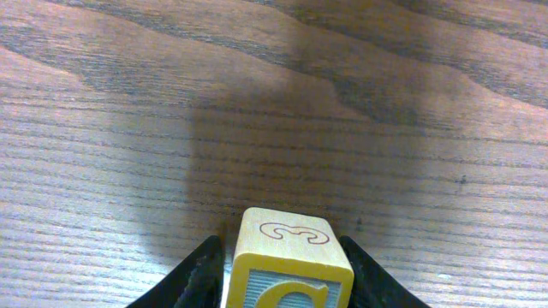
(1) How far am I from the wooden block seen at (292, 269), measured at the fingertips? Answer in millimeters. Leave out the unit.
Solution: 29
